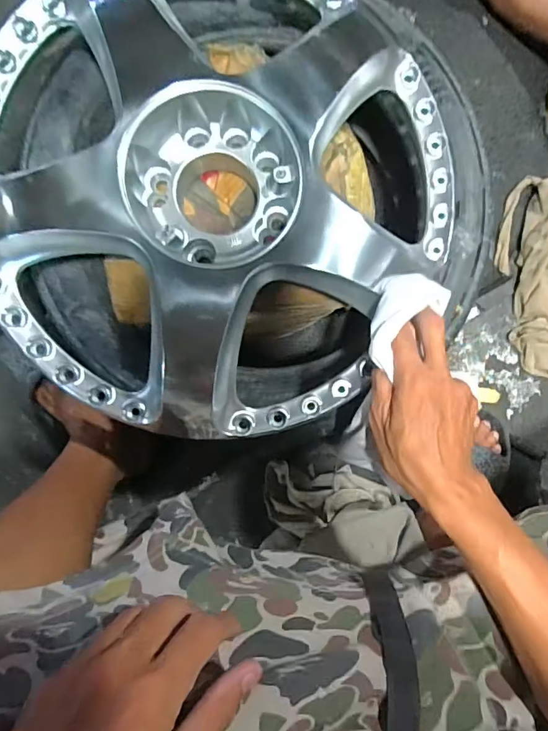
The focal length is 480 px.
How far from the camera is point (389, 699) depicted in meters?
0.292

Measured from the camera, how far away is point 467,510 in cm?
34.0

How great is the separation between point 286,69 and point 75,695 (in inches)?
18.51

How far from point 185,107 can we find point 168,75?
2.4 cm

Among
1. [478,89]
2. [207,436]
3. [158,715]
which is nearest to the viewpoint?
[158,715]

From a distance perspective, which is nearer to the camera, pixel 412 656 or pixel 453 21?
pixel 412 656

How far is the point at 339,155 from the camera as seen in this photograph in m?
0.477

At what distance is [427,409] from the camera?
0.368m

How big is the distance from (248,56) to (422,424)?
1.263 feet

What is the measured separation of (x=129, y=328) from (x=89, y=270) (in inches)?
2.97

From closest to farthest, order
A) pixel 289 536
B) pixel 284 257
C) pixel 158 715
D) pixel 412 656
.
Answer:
1. pixel 158 715
2. pixel 412 656
3. pixel 284 257
4. pixel 289 536

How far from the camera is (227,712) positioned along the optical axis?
232 millimetres

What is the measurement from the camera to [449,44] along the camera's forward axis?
684 mm

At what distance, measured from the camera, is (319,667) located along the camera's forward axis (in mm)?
296

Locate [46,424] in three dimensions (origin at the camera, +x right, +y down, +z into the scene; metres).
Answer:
(-0.295, 0.080, 0.643)

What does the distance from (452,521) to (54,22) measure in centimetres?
53.7

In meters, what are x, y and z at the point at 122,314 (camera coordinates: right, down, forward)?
(-0.151, -0.049, 0.496)

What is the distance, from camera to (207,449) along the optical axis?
678mm

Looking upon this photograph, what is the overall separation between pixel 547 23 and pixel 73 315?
0.684 meters

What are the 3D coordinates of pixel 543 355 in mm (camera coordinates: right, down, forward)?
(386, -12, 652)

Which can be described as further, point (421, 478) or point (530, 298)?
point (530, 298)

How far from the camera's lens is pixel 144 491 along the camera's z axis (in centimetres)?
65.8
